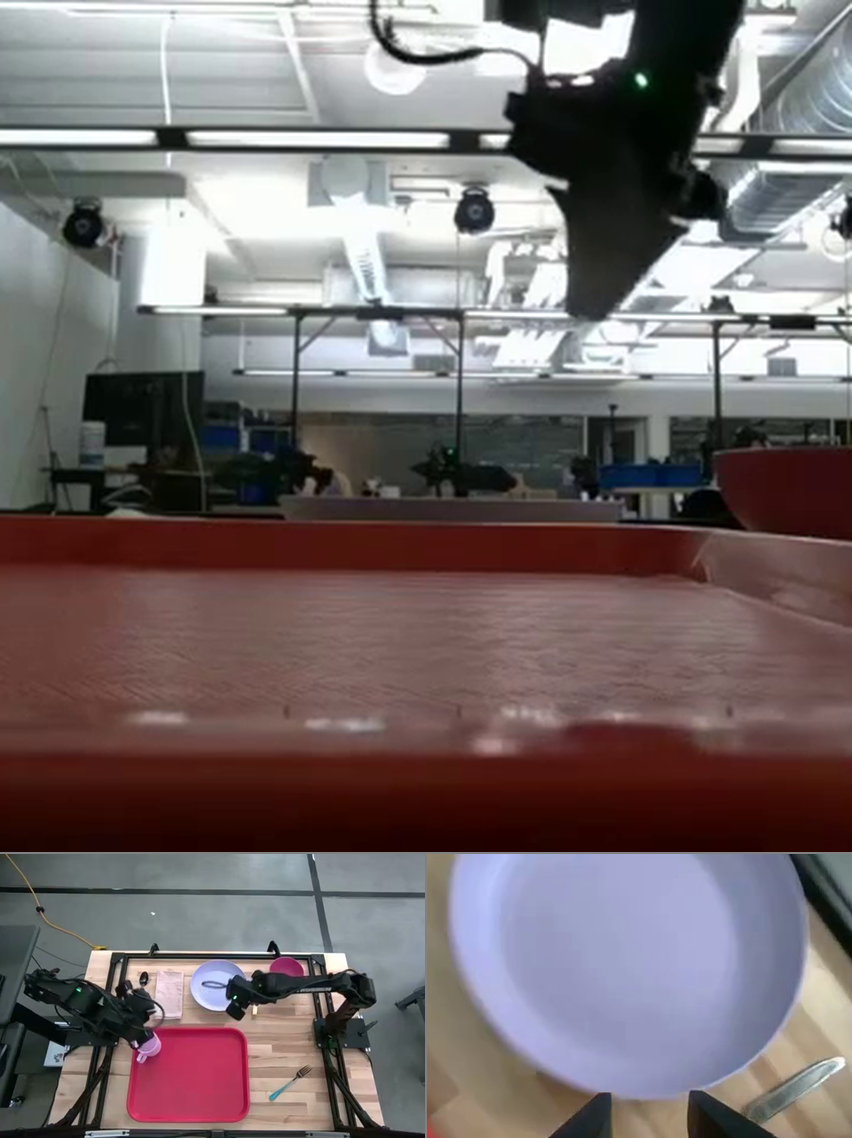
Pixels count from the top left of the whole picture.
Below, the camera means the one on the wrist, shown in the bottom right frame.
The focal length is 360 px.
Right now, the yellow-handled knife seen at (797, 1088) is 8.9 in from the gripper tips.
